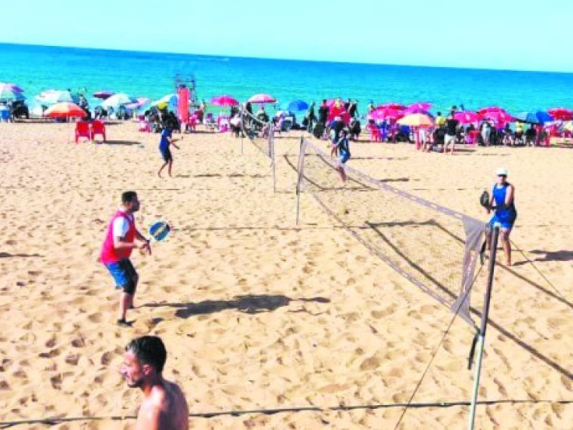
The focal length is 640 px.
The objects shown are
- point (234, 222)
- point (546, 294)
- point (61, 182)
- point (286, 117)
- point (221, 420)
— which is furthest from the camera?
point (286, 117)

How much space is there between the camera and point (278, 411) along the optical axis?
4.89 meters

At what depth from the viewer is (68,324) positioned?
6.30m

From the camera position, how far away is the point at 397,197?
12.2 metres

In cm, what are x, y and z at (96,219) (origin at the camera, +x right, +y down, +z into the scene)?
(-312, 7, 1051)

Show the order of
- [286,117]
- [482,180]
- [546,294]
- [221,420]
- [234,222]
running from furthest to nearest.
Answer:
[286,117] > [482,180] > [234,222] > [546,294] > [221,420]

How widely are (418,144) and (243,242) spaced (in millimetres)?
14506

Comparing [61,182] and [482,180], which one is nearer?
[61,182]

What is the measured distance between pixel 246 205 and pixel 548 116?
19.6 m

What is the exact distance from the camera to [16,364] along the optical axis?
542 centimetres

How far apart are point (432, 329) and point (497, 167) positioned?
13511 mm

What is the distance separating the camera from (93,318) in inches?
254

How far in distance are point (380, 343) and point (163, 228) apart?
239cm

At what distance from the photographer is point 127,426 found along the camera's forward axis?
461cm

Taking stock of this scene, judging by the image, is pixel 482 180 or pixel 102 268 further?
pixel 482 180

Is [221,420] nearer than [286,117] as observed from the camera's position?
Yes

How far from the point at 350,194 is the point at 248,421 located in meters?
8.23

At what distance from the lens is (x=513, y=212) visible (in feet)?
28.0

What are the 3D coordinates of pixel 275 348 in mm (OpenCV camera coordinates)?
(-102, 1248, 5966)

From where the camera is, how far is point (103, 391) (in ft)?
16.7

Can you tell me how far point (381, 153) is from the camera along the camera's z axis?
2100 centimetres

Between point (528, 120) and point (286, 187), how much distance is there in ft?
55.1

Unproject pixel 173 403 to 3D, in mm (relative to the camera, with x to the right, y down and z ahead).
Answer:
(-528, 881, 2984)
